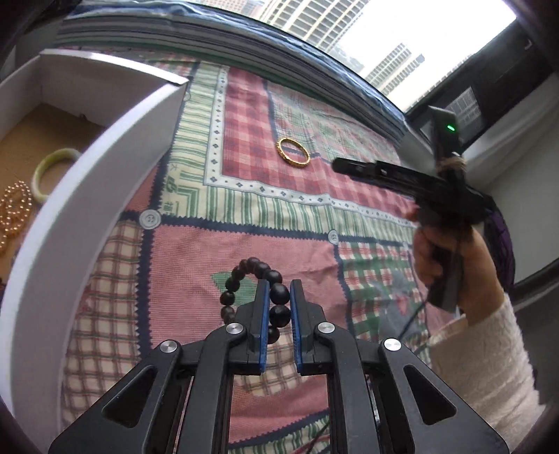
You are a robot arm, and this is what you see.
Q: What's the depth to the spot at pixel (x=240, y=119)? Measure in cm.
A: The estimated depth of the spot at pixel (x=240, y=119) from the camera is 33.6cm.
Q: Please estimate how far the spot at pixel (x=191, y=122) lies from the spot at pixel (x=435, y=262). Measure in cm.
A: The 3D distance between the spot at pixel (x=191, y=122) and the spot at pixel (x=435, y=262) comes to 35.9cm.
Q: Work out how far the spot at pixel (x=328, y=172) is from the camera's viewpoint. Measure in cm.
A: The distance between the lens and the spot at pixel (x=328, y=172) is 38.8cm.
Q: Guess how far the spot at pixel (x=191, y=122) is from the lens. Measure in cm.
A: The distance from the camera to the spot at pixel (x=191, y=122) is 27.8cm.
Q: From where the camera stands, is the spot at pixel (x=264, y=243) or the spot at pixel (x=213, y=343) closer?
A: Out of the spot at pixel (x=264, y=243) and the spot at pixel (x=213, y=343), closest to the camera is the spot at pixel (x=213, y=343).
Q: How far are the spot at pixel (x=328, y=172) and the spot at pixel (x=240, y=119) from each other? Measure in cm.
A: In the real scene, the spot at pixel (x=328, y=172) and the spot at pixel (x=240, y=119) are separated by 18.7cm, point to point.
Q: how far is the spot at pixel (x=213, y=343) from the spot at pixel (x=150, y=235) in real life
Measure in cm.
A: distance from the spot at pixel (x=150, y=235) to the spot at pixel (x=213, y=343) is roughly 16.4cm
